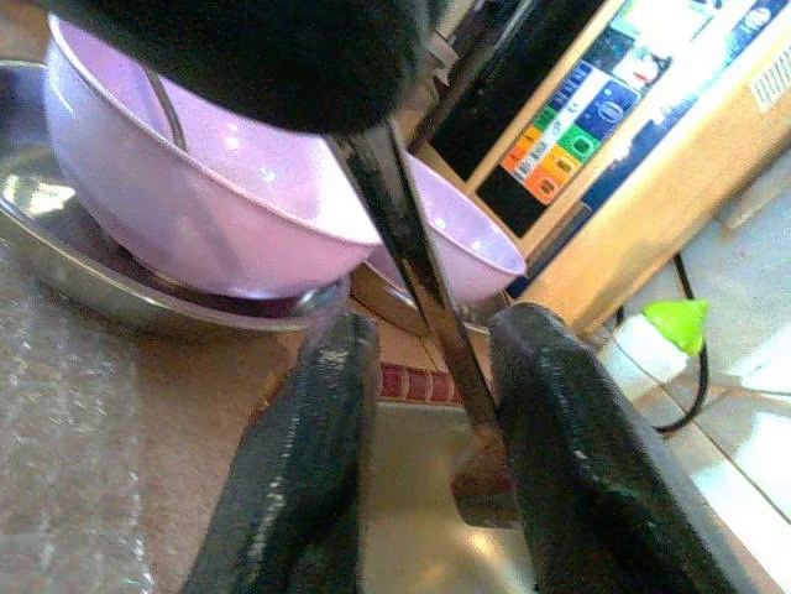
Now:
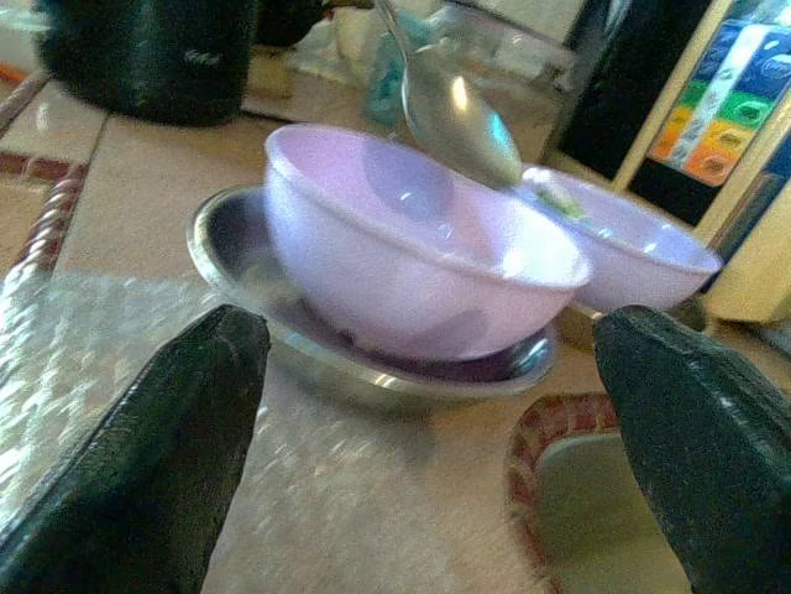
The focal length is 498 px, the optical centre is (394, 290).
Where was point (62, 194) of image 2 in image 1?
out of view
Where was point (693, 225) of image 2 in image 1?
[519, 236]
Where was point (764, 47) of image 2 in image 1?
[604, 92]
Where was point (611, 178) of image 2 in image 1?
[464, 179]
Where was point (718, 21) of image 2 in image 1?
[576, 59]
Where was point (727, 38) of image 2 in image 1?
[579, 76]
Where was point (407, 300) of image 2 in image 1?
[181, 219]
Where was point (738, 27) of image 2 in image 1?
[588, 69]
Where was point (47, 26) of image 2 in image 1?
out of view
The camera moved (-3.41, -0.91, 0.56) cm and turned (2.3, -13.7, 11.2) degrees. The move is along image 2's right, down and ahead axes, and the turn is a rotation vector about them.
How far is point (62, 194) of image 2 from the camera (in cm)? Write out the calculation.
Match in image 1: out of view, so can't triangulate
Depth by eye ≈ 24.7 cm
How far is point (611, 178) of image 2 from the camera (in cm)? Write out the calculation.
Match in image 1: (464, 179)
Lens distortion: small
Without the rotation = (464, 179) rotated by (-2.3, 13.7, -11.2) degrees = (567, 170)
Disparity in x = 567 - 611 = -44 px
Pixels from centre = 567 - 394 = 173 px
Depth = (focal length · move right - pixels from centre · move ahead) / disparity = (498 · (-3.41) - 173 · 0.56) / (-44) = (-1698.18 - 96.88) / (-44) = -1795.06 / (-44) = 40.8 cm
